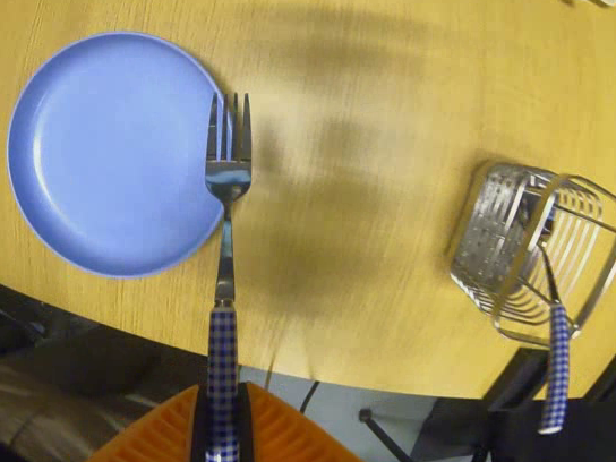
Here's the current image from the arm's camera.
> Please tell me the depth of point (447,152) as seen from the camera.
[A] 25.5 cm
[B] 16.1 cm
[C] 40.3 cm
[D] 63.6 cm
A
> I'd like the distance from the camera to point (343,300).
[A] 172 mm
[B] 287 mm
B
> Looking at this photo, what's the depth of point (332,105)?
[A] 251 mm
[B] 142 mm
A
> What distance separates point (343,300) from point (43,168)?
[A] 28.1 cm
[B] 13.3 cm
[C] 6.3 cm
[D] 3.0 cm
A
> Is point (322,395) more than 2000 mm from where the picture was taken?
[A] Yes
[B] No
B
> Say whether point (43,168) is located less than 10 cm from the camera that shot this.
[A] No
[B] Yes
A
